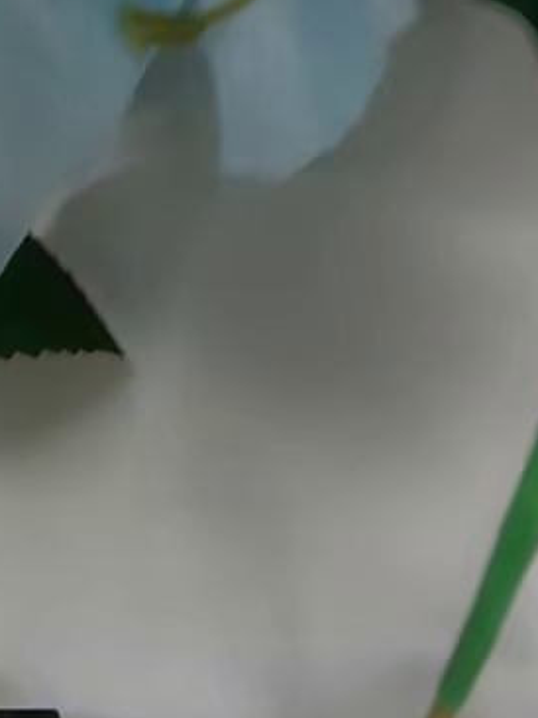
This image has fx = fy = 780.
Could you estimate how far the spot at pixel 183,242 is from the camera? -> Approx. 11.1 cm.
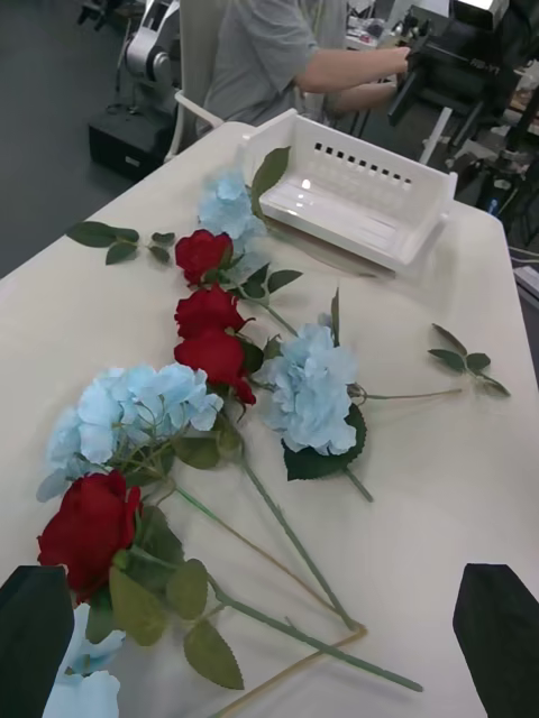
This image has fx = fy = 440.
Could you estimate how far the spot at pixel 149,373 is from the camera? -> Approx. 38.3 cm.
